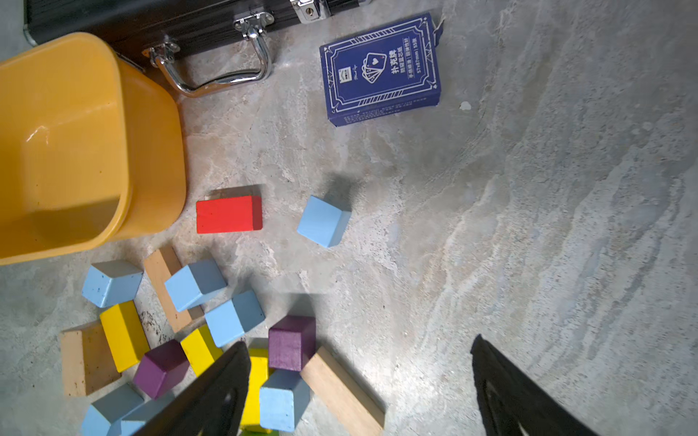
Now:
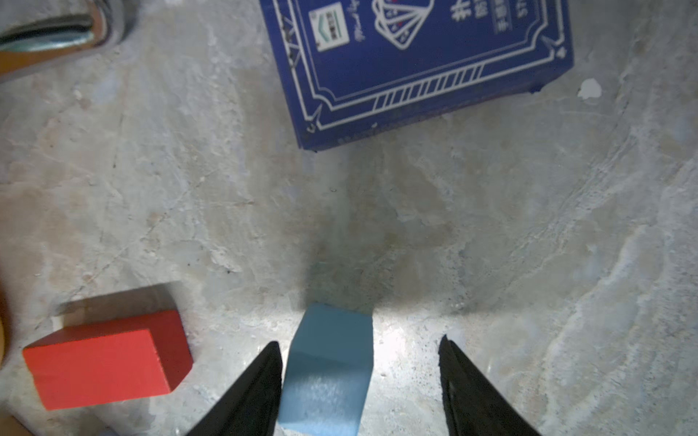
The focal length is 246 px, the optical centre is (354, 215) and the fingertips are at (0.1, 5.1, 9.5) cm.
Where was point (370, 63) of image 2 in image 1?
[359, 87]
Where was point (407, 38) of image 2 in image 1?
[373, 79]
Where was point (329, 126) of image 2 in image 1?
[340, 111]
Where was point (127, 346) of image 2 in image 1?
[240, 203]
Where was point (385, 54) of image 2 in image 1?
[365, 85]
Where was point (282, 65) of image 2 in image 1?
[326, 87]
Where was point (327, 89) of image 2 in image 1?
[341, 97]
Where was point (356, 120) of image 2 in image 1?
[351, 109]
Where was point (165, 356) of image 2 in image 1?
[254, 212]
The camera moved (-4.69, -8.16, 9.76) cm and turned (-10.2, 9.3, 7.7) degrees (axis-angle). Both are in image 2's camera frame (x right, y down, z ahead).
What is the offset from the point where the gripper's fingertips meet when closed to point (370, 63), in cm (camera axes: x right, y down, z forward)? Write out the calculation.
Match in image 1: (359, 87)
Lens distortion: small
Without the rotation = (359, 87) rotated by (10.2, -9.3, -7.7) degrees = (294, 26)
Parallax in x = 294 − 370 = -76 px
Pixels from centre = 294 − 354 = -60 px
Depth = (focal length × move right − pixels from centre × move ahead) / parallax = (246 × (-4.69) − (-60) × 9.76) / (-76) = (-1153.74 − (-585.6)) / (-76) = -568.14 / (-76) = 7.5 cm
Right of the camera ≈ 0.5 cm
Down from the camera ≈ -4.3 cm
From the fingertips = (right, down, depth) − fingertips = (0.5, -4.3, 7.5) − (0.1, 5.1, 9.5) = (0.4, -9.4, -2.0) cm
Between the fingers? no
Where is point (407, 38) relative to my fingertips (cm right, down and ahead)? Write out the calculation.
Match in image 1: (373, 79)
Lens distortion: small
Without the rotation = (373, 79) rotated by (10.2, -9.3, -7.7) degrees = (309, 15)
Parallax in x = 309 − 407 = -98 px
Pixels from centre = 309 − 354 = -45 px
Depth = (focal length × move right − pixels from centre × move ahead) / parallax = (246 × (-4.69) − (-45) × 9.76) / (-98) = (-1153.74 − (-439.2)) / (-98) = -714.54 / (-98) = 7.3 cm
Right of the camera ≈ 1.5 cm
Down from the camera ≈ -4.9 cm
From the fingertips = (right, down, depth) − fingertips = (1.5, -4.9, 7.3) − (0.1, 5.1, 9.5) = (1.4, -10.0, -2.2) cm
Between the fingers? no
